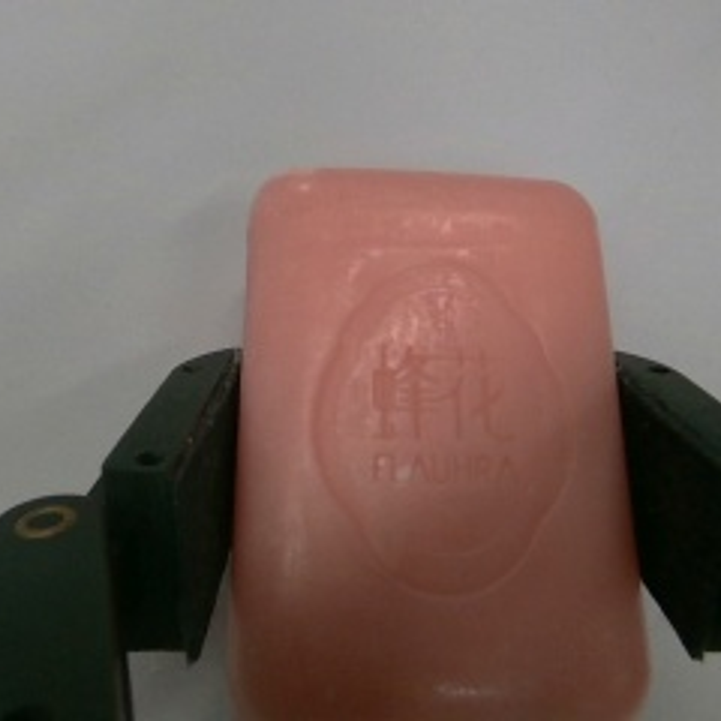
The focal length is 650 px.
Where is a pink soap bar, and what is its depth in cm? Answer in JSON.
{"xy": [440, 578], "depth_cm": 7.4}
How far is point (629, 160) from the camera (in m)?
0.13
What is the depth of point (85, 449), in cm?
10.8
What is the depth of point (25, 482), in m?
0.11
